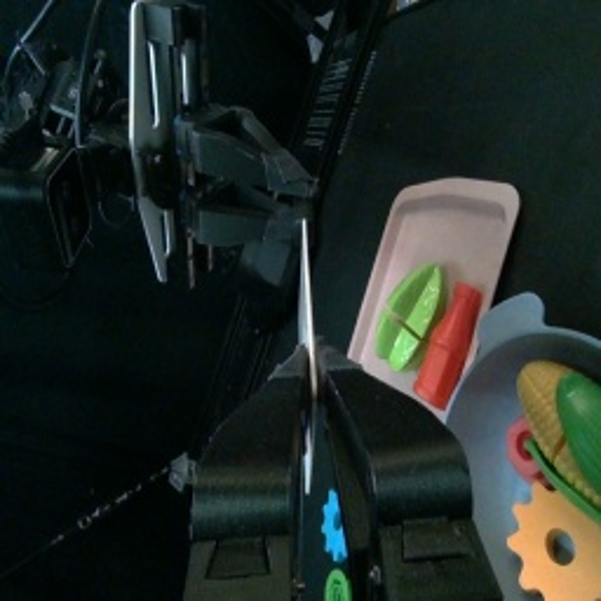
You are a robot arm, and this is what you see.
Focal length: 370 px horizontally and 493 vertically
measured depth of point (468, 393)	0.23 meters
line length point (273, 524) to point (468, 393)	0.20 meters
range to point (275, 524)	0.07 meters
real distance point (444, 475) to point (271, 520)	0.03 meters
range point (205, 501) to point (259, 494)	0.01 meters
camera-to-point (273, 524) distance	0.07 meters
